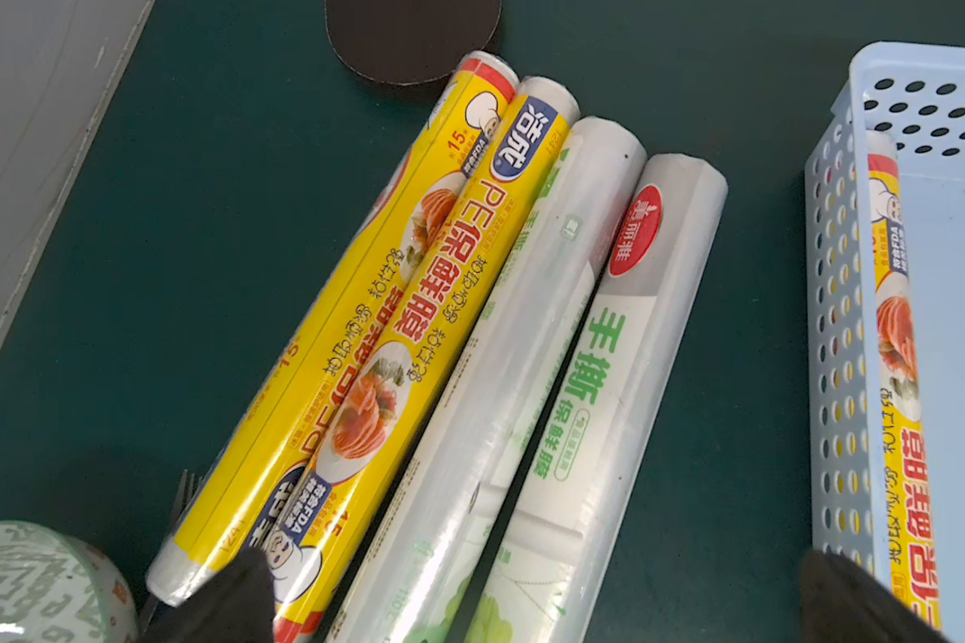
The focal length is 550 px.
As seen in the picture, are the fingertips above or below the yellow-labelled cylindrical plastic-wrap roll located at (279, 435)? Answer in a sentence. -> The fingertips appear below the yellow-labelled cylindrical plastic-wrap roll located at (279, 435) in the picture.
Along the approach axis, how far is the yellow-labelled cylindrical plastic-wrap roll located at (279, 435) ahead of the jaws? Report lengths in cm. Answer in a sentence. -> The axial distance from the jaws to the yellow-labelled cylindrical plastic-wrap roll located at (279, 435) is 14.1 cm.
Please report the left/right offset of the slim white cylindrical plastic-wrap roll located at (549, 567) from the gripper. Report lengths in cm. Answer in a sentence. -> The TCP must translate sideways to align with the slim white cylindrical plastic-wrap roll located at (549, 567), by 0.3 cm to the right.
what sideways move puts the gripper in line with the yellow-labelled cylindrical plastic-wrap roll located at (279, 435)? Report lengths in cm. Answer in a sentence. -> The lateral offset of the yellow-labelled cylindrical plastic-wrap roll located at (279, 435) from the gripper fingertips is 12.7 cm to the left.
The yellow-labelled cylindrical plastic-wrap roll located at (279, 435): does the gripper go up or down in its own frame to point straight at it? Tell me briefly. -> Move down.
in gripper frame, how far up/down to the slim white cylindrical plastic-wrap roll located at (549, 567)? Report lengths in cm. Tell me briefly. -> The gripper should go 12.0 cm down.
